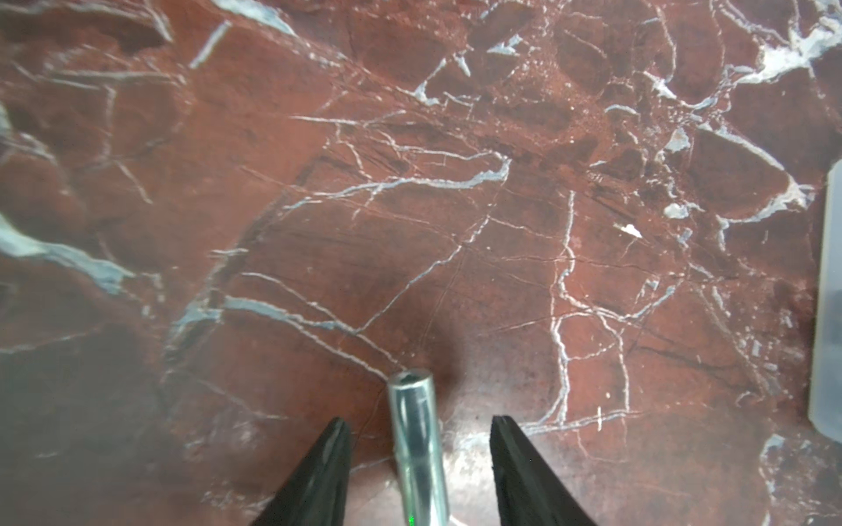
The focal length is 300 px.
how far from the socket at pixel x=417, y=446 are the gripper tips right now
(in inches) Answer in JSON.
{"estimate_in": 0.4}

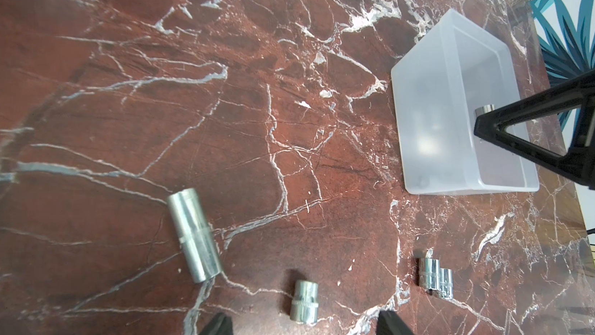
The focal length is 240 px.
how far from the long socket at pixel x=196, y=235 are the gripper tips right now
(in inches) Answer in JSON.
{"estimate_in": 2.9}

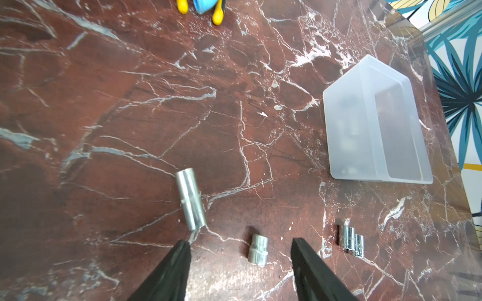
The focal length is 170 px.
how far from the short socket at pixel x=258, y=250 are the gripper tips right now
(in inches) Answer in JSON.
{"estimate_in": 3.0}

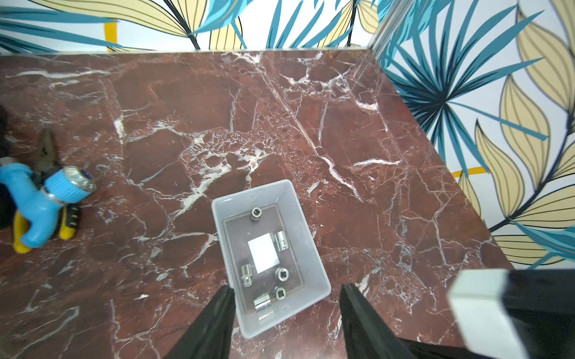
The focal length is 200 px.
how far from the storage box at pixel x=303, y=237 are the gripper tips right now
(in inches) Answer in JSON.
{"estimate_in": 7.3}

